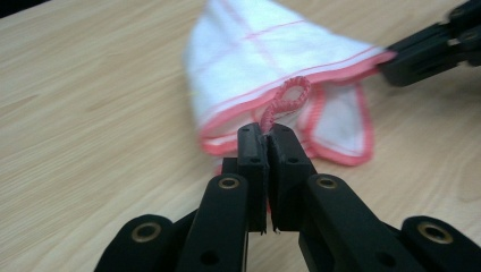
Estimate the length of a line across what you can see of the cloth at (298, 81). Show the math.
Actual size ≈ 13.2 cm
Opposite edges: (186, 74), (360, 86)
Apparent size = √((360 - 186)² + (86 - 74)²) = 174 px
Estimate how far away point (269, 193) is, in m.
0.092
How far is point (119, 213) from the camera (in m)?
0.156
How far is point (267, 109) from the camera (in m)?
0.135
